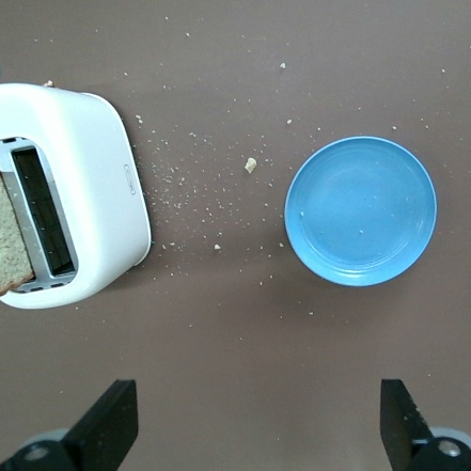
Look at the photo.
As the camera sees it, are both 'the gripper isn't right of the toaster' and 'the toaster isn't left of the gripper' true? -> No.
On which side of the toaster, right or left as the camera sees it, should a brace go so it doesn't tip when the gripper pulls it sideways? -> Right.
